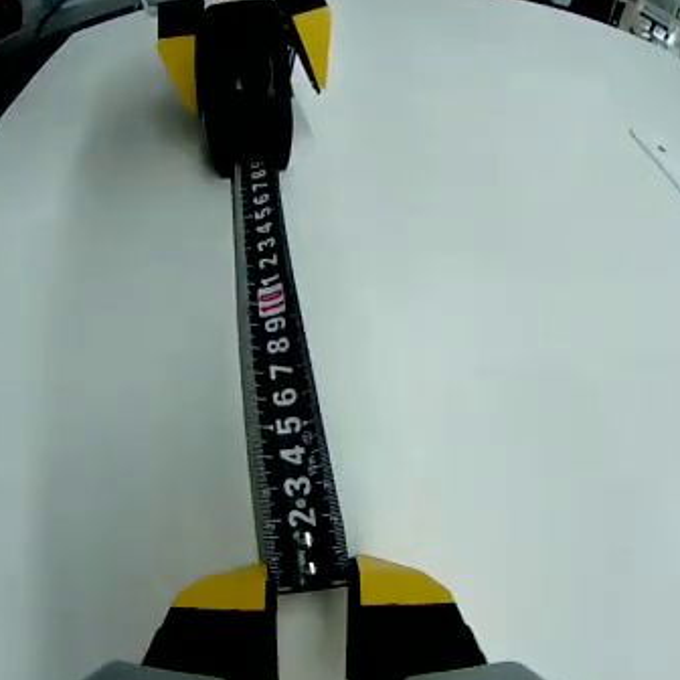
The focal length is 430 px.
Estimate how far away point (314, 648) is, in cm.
11.4
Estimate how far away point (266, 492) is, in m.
0.125
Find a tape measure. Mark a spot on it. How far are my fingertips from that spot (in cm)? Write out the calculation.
Where the fingertips would meet: pixel (332, 558), depth ≈ 12.5 cm
Tape measure: pixel (296, 500), depth ≈ 12.3 cm
Ahead = object depth − fingertip depth = 12.3 − 12.5 = -0.2 cm
Right of the fingertips ≈ -1.1 cm
Down from the fingertips ≈ -2.1 cm
Straight-line distance = √(ahead² + right² + down²) = √((-0.2)² + (-1.1)² + (-2.1)²) = 2.4 cm
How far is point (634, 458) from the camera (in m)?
0.138
